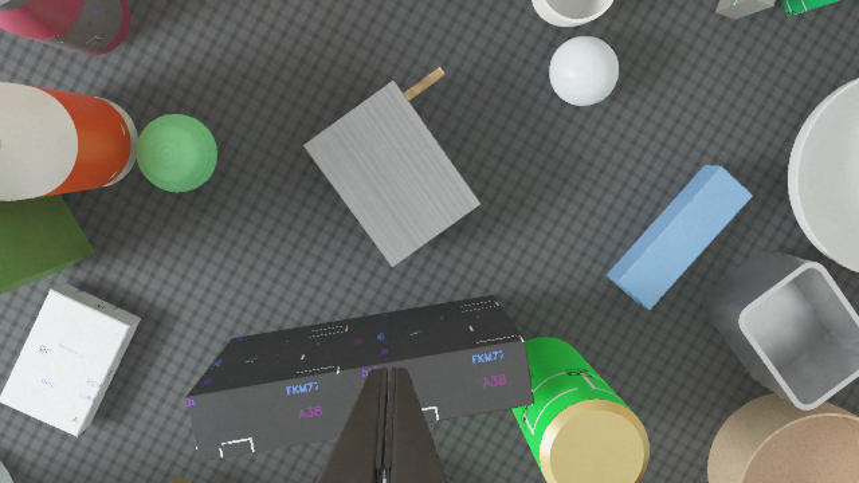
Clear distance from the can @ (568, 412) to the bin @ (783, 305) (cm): 8.4
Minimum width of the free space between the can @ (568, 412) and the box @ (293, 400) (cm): 0.7
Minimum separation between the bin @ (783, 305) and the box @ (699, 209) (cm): 3.0
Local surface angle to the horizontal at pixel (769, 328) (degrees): 0
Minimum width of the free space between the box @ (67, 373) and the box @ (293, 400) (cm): 5.6
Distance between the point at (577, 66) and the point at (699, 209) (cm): 11.3
